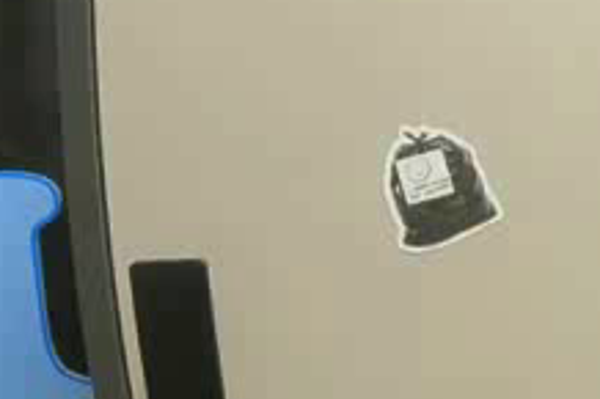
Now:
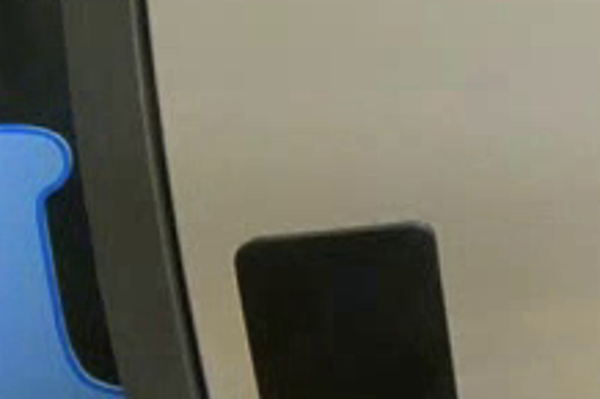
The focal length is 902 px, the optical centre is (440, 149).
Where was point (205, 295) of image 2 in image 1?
[119, 288]
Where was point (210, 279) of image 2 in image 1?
[121, 281]
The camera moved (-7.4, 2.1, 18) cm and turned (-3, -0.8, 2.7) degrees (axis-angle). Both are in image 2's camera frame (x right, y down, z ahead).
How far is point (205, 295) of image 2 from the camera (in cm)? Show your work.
Match in image 1: (119, 288)
Lens distortion: too large to triangulate
Depth by eye: about 13.8 cm
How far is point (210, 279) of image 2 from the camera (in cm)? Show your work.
Match in image 1: (121, 281)
Lens distortion: too large to triangulate
Depth by eye: about 13.8 cm
